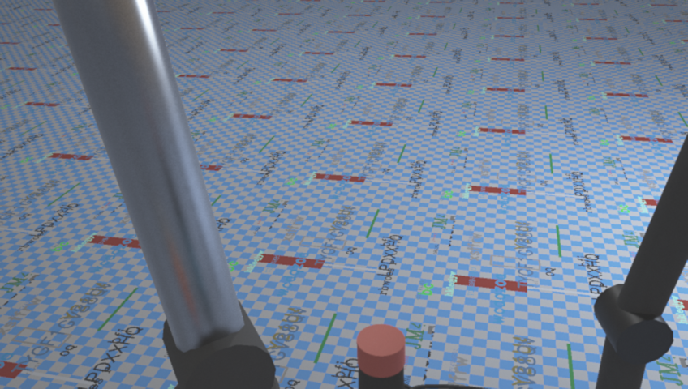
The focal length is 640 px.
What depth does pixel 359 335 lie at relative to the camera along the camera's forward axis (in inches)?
15.57

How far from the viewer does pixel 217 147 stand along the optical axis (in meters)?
1.455

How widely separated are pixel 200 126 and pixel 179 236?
105.4cm

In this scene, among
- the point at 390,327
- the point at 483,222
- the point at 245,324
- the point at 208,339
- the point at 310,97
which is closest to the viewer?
the point at 390,327

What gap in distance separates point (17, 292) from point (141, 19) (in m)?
0.654

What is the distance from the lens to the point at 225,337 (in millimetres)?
641

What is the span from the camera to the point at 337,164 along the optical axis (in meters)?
1.354

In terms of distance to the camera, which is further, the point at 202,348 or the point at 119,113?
the point at 202,348

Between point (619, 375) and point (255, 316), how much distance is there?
0.483m

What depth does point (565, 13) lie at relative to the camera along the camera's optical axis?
2.614 metres

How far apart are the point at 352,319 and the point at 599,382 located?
34.5 centimetres

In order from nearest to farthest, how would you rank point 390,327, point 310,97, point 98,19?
1. point 390,327
2. point 98,19
3. point 310,97

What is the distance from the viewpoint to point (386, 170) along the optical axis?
1317mm

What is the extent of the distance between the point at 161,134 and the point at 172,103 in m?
0.028

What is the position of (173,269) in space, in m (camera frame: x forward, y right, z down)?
(0.588, -0.158, 0.069)

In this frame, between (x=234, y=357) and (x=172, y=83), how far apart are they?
27.9 centimetres

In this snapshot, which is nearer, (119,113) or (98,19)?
(98,19)

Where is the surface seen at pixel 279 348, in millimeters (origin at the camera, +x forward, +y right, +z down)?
(837, -85, 203)

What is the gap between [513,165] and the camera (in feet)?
4.325

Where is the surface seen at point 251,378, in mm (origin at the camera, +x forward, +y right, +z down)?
(657, -96, 190)

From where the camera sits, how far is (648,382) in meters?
0.761

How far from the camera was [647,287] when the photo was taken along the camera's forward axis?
1.887 feet
